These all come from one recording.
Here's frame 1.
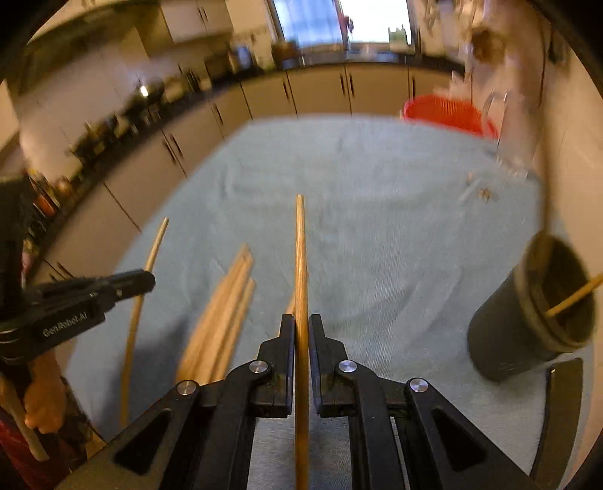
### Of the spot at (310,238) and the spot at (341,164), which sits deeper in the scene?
the spot at (341,164)

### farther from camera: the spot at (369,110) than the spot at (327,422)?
yes

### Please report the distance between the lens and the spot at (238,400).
around 2.4 in

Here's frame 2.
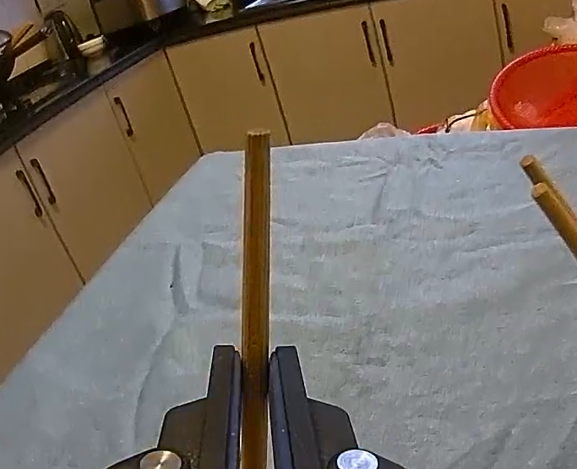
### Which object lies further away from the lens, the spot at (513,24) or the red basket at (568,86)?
the spot at (513,24)

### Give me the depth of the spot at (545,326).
around 13.1 in

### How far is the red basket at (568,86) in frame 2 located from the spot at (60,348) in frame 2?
around 38.7 in

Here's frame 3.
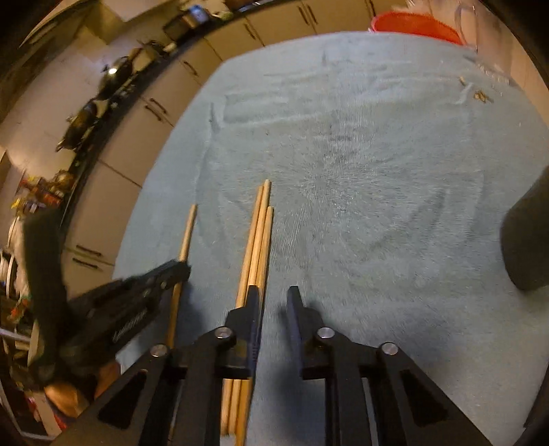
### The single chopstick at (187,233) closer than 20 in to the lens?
yes

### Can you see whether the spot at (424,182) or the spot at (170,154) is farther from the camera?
the spot at (170,154)

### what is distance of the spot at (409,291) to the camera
around 4.7 in

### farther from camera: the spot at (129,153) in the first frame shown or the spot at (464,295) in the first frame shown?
the spot at (129,153) in the first frame shown

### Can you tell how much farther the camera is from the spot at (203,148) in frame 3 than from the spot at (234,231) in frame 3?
around 2.9 in

